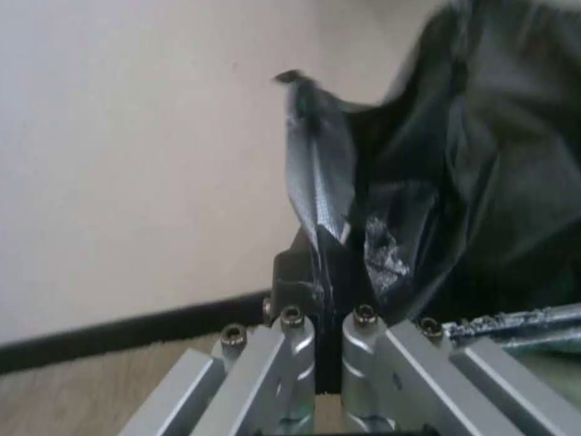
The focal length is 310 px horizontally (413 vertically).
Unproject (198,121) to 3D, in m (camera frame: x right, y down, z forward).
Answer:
(-0.112, -0.088, 0.372)

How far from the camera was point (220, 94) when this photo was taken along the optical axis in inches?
14.15

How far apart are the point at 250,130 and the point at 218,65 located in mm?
68

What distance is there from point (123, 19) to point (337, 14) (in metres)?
0.229

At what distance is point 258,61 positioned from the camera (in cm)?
34.6

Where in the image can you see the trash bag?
(491,177)

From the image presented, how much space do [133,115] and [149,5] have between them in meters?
0.097

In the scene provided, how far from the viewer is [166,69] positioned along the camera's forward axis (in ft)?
1.131

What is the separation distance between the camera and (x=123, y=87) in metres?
0.350

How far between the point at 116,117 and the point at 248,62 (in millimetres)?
167

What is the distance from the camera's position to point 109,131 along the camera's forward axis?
0.372 meters

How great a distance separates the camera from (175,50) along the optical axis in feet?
1.105

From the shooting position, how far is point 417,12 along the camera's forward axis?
0.337 meters

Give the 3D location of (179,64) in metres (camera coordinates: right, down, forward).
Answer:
(-0.125, -0.130, 0.343)

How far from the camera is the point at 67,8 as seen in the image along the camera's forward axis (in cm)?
31.7
